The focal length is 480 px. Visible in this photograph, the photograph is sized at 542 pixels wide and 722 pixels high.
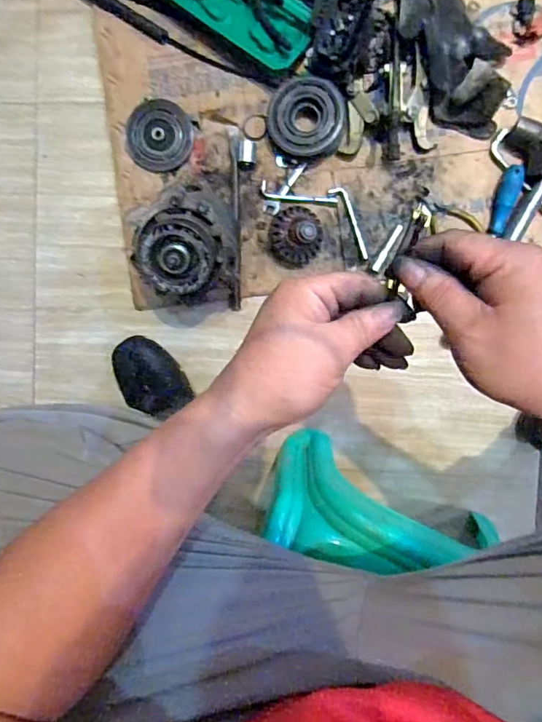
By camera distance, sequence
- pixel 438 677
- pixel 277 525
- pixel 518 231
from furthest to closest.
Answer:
pixel 518 231, pixel 277 525, pixel 438 677

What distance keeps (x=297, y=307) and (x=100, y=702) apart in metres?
0.304

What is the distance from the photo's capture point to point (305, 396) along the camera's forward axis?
10.51 inches

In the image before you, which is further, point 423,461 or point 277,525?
point 423,461

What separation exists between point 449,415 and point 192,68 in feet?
2.181

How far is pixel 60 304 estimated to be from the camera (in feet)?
2.574

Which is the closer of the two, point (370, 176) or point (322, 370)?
point (322, 370)

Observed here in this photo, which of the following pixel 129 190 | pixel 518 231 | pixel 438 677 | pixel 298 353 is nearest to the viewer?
pixel 298 353

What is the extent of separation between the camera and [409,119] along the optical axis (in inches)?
26.42

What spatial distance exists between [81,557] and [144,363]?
0.491 m

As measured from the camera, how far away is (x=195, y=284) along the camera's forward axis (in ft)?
1.942

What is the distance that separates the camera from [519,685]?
333 millimetres

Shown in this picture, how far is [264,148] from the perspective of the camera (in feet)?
2.358

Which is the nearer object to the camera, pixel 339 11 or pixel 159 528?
pixel 159 528

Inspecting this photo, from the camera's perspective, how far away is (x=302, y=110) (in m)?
0.699

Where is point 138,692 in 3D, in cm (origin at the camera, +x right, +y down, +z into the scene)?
(-9.3, 23.3, 35.5)

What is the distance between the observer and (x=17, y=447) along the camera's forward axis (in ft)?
1.110

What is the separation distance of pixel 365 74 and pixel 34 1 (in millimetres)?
541

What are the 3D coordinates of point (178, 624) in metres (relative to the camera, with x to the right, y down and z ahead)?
(-0.068, 0.194, 0.368)

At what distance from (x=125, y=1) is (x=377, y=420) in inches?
29.30

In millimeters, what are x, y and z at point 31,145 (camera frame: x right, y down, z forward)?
(-386, -350, 774)

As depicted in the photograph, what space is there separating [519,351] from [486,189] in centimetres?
54.2

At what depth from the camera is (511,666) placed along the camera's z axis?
1.100 feet
